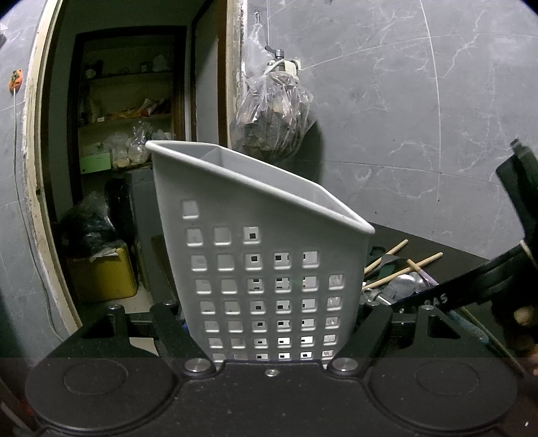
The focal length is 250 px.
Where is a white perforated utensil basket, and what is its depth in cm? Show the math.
Location: (262, 256)
Edge pixels: (167, 250), (366, 254)
Span in the image = √((366 - 167)² + (254 - 250)²) = 199 px
Actual span ≈ 7.8 cm
Distance from the camera = focal length × actual span / span in the image = 250 × 7.8 / 199 = 9.8 cm
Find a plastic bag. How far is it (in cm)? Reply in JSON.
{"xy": [272, 121], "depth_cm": 56.8}
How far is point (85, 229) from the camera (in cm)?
130.6
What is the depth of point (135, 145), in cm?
169.3
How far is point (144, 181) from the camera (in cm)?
102.7
